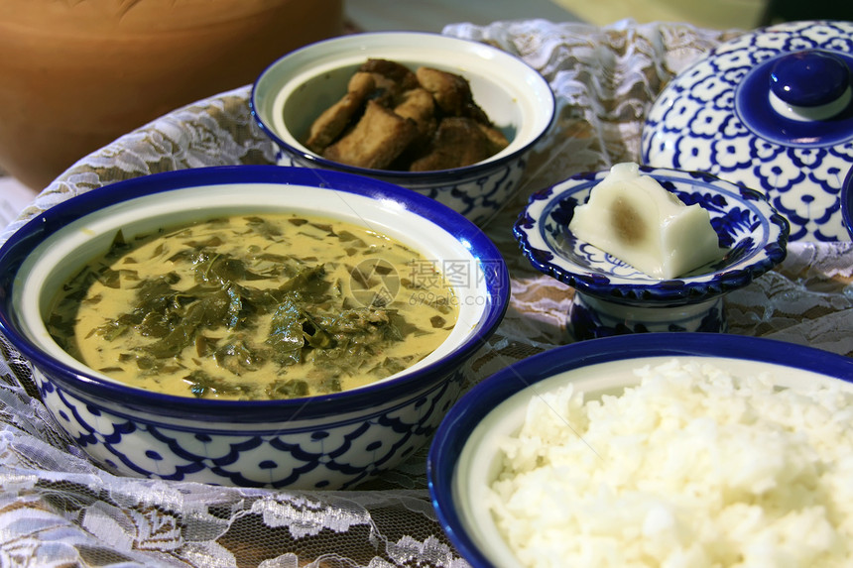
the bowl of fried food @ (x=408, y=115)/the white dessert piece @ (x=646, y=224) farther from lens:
bowl of fried food
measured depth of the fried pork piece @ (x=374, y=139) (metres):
0.601
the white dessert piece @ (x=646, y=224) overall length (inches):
2.4
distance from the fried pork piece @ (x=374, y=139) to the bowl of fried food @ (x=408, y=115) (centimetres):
3.3
